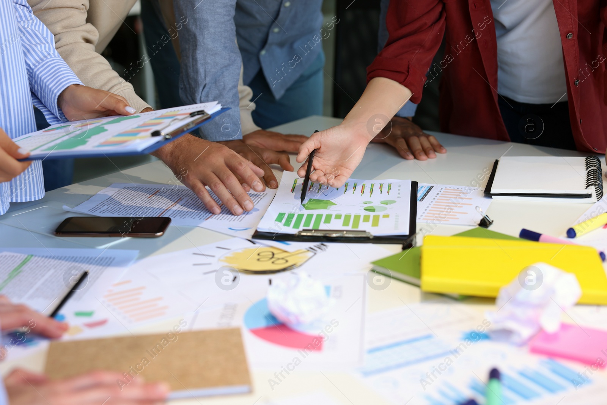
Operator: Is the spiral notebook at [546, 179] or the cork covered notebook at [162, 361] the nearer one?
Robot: The cork covered notebook sits closer.
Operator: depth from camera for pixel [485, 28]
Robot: Its depth is about 124.7 centimeters.
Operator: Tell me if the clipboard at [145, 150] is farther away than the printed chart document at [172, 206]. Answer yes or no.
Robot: No
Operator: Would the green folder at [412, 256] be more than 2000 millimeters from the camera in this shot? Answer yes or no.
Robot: No
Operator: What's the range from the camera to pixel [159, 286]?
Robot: Close to 83.2 centimeters.
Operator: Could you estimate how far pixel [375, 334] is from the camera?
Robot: I'd estimate 74.6 centimeters.
